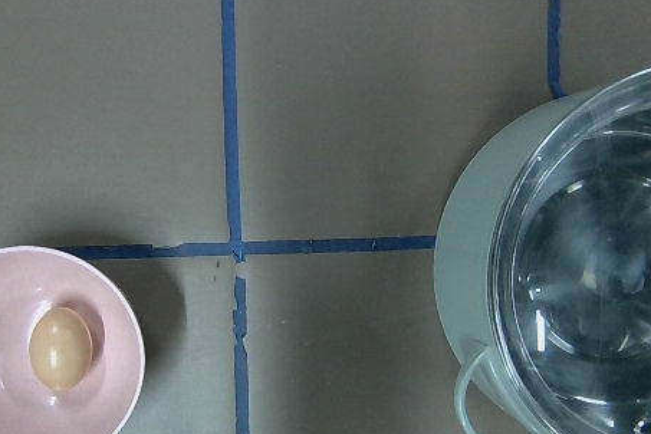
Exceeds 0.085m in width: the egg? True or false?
false

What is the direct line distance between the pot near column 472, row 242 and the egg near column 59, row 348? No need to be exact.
0.29m or so.

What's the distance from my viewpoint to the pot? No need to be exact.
Somewhere near 0.41m.

